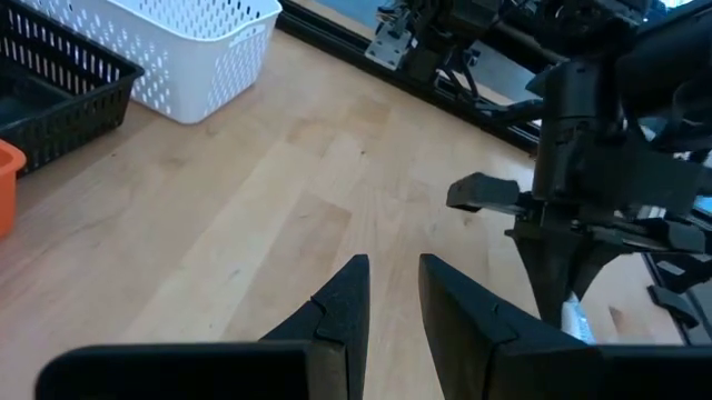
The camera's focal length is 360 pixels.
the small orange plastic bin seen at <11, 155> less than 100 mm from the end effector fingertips No.
